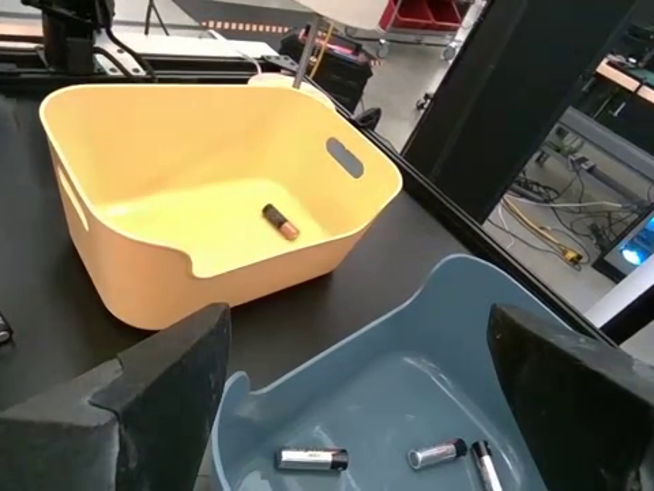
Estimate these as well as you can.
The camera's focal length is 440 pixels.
(1) Between the spot at pixel (578,158) and the spot at pixel (572,128), what's the distance? [centimeters]
Solution: Approx. 23.4 centimetres.
(2) camera to the spot at pixel (634,390) distance pls
[centimeters]
Solution: Approx. 6.5 centimetres.
(3) Find the distance between the spot at pixel (572,128) and the camera. [centimeters]
Solution: Approx. 262.9 centimetres.
(4) What's the camera depth reading for the spot at pixel (578,158)? [centimeters]
Solution: Approx. 277.1 centimetres.
(5) The spot at pixel (335,85) is it farther from camera than the spot at pixel (463,276)? Reply YES or NO.
Solution: YES.
(6) How much is the distance from the spot at pixel (455,374) to the spot at pixel (463,276)? [centimeters]
Solution: Approx. 9.5 centimetres.
(7) Depth reading at the spot at pixel (455,374)? [centimeters]
Solution: Approx. 40.3 centimetres.
(8) Let me know whether the spot at pixel (448,272) is farther from the camera than 20 centimetres. Reply YES or NO.
Solution: YES.
